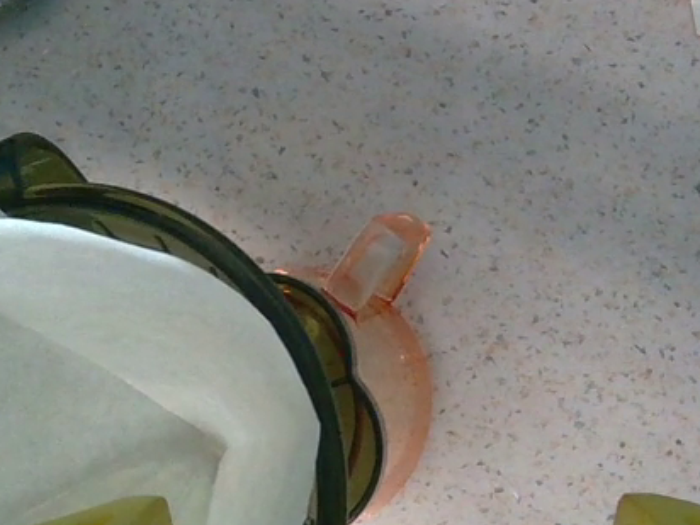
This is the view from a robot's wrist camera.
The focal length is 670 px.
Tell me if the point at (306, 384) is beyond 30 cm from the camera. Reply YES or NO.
NO.
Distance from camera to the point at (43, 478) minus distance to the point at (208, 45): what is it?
-15.8 cm.
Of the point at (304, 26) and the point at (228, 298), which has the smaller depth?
The point at (228, 298).
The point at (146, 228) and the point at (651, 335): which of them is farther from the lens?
The point at (651, 335).
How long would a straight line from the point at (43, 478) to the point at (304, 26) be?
21.9 cm.
